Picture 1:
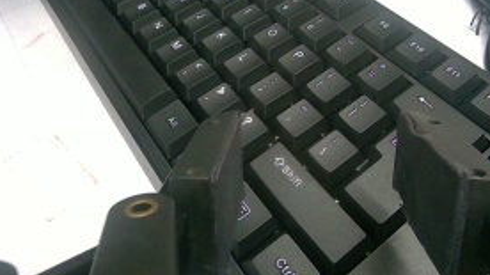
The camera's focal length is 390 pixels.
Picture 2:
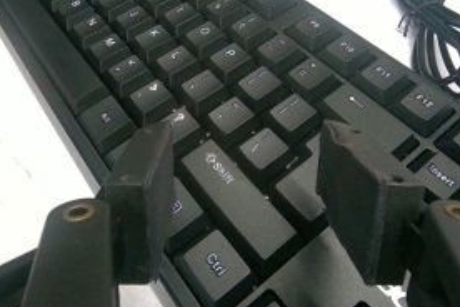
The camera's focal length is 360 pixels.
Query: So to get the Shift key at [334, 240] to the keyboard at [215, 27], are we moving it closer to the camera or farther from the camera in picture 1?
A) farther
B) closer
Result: A
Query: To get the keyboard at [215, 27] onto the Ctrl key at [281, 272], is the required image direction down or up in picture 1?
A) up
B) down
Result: B
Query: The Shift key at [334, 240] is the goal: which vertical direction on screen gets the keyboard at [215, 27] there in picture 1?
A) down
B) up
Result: A
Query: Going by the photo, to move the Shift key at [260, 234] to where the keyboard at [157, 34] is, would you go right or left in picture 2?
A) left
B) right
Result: A
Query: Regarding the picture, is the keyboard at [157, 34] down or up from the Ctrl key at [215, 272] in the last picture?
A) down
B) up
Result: B
